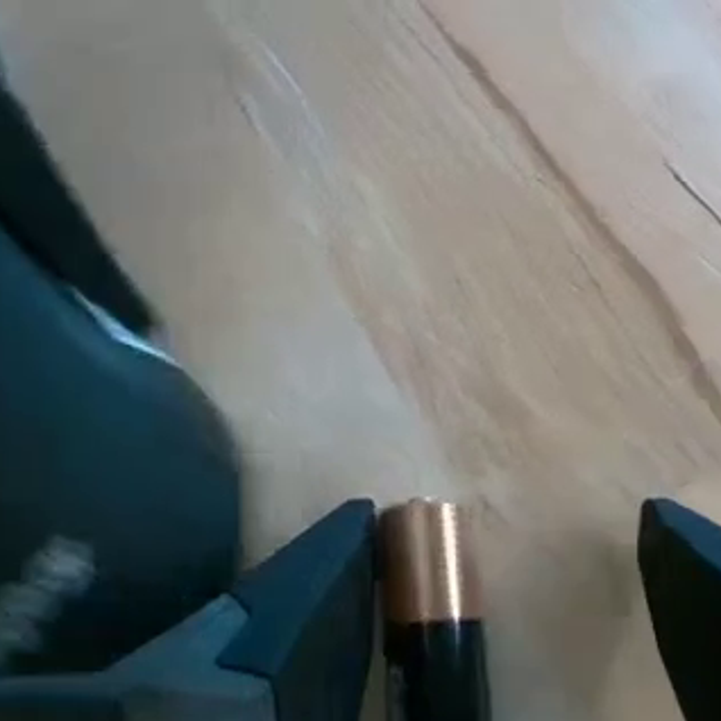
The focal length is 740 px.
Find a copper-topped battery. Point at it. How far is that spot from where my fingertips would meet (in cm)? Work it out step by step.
Where the fingertips would meet: pixel (529, 536), depth ≈ 10.9 cm
Copper-topped battery: pixel (427, 558), depth ≈ 10.1 cm
Forward = object depth − fingertip depth = 10.1 − 10.9 = -0.8 cm
Right of the fingertips ≈ -1.5 cm
Down from the fingertips ≈ 0.2 cm
Distance = √(forward² + right² + down²) = √((-0.8)² + (-1.5)² + 0.2²) = 1.7 cm
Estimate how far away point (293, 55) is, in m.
0.146
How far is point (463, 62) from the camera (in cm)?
14.5
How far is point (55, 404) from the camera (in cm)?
8.8
